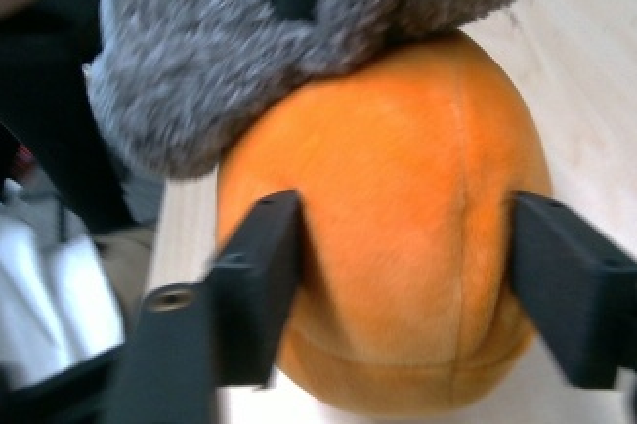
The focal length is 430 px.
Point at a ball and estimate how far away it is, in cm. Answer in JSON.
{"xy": [389, 151], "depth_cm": 9.1}
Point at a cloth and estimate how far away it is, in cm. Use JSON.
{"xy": [194, 63], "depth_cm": 11.8}
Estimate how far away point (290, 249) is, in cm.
8.2
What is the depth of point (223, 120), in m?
0.119
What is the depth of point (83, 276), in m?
0.308
